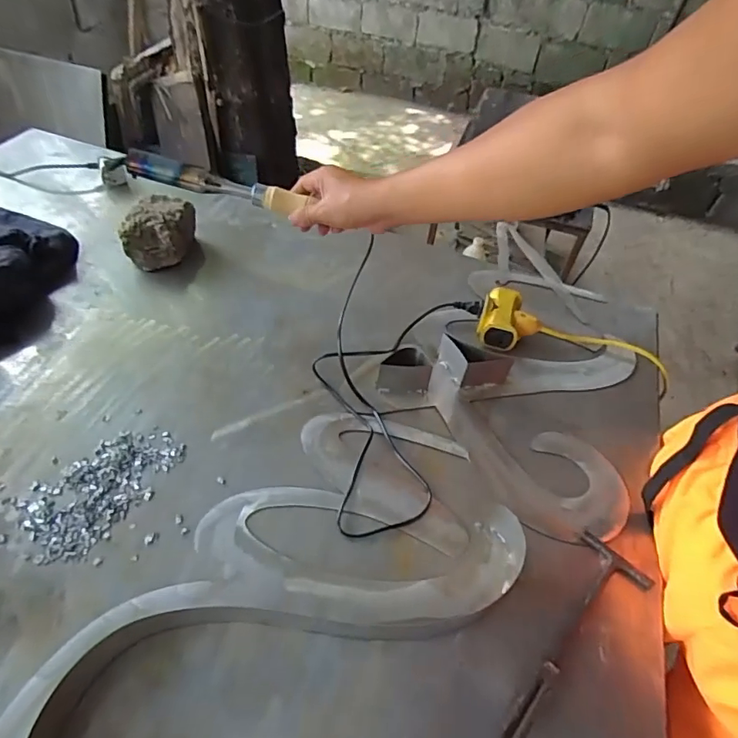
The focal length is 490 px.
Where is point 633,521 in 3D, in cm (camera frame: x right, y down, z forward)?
(30.3, 17.5, 56.7)

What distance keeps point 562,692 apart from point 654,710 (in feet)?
0.27

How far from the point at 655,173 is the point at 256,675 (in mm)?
523

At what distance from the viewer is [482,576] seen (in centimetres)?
50.0

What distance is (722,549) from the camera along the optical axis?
0.42 meters

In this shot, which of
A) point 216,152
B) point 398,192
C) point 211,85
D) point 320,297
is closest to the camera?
point 398,192

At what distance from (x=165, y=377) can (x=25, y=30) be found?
5.526 ft

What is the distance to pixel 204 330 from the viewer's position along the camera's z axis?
2.229 ft

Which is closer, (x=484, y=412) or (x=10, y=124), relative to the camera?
(x=484, y=412)

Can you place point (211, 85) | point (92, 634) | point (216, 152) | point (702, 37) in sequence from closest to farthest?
point (702, 37) → point (92, 634) → point (211, 85) → point (216, 152)

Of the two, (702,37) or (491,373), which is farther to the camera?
(491,373)

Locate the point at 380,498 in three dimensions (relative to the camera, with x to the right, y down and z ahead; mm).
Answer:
(12, 143, 545)

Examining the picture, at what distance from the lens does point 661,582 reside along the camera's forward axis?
0.51 m

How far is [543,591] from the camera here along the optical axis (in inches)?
19.35

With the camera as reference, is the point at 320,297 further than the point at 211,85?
No

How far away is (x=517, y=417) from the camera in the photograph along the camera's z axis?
635 mm

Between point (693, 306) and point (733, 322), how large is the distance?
0.15 metres

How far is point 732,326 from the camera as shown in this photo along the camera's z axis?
77.65 inches

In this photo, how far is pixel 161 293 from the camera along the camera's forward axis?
0.73 metres

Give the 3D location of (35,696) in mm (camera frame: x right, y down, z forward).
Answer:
(-280, 275, 416)

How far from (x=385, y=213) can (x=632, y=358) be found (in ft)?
1.37

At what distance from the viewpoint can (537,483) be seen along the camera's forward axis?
57.3 centimetres

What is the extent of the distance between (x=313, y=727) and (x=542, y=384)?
0.47 m
